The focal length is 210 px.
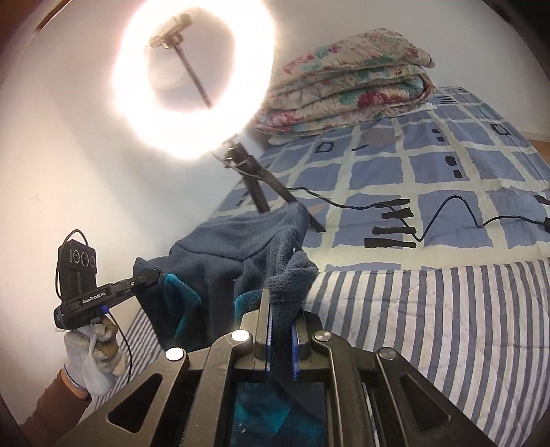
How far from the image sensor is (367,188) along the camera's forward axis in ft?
1.24

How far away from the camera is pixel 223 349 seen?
0.07 metres

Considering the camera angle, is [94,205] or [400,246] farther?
[94,205]

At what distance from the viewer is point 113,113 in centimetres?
39.5

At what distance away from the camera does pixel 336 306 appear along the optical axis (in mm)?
241

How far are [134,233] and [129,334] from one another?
0.910ft

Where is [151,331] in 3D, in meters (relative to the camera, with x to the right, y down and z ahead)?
(-0.278, 0.208, 0.386)

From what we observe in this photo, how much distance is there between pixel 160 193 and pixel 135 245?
16.9cm

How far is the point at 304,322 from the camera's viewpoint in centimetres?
8.7

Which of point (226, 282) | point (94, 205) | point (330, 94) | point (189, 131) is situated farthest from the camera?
point (330, 94)

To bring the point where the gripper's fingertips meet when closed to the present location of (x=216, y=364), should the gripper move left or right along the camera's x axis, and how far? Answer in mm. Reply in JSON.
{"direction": "left", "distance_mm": 21}

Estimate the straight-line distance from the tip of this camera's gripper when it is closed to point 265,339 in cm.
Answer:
5.4

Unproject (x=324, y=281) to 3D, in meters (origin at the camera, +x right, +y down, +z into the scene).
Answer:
(0.066, 0.057, 0.275)

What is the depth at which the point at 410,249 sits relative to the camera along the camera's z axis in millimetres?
245

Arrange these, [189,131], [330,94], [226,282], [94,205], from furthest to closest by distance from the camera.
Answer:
[330,94] → [94,205] → [189,131] → [226,282]

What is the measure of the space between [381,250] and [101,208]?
2.062 feet

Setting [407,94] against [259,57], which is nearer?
[259,57]

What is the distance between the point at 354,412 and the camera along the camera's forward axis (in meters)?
0.04

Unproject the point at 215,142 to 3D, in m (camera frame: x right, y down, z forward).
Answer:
(-0.080, -0.129, 0.256)

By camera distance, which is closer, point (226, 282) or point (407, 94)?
point (226, 282)

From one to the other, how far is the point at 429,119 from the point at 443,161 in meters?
0.25

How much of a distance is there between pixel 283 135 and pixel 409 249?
687 mm

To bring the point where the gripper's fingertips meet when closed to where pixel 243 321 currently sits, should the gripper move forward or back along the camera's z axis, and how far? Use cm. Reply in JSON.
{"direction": "back", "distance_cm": 4.1}

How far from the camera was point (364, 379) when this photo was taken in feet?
0.20

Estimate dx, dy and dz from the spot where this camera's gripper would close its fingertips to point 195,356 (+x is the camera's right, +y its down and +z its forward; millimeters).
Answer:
(-31, 8, -62)

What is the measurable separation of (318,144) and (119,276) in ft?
2.36

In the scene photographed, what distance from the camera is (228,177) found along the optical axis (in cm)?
73.5
